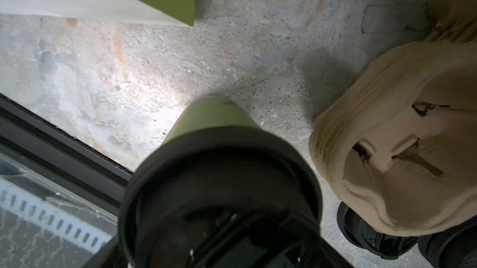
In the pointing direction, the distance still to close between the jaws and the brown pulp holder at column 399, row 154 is 0.072 m.
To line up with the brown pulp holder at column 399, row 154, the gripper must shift right.
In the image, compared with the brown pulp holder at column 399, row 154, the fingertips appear lower.
